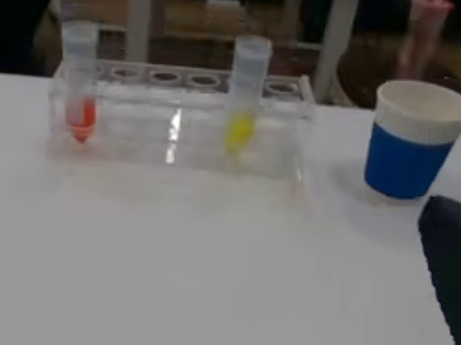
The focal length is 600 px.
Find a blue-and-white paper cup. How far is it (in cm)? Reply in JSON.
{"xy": [421, 112], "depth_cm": 51.3}
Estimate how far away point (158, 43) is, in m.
2.736
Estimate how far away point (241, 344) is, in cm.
40.8
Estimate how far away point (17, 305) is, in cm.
42.5
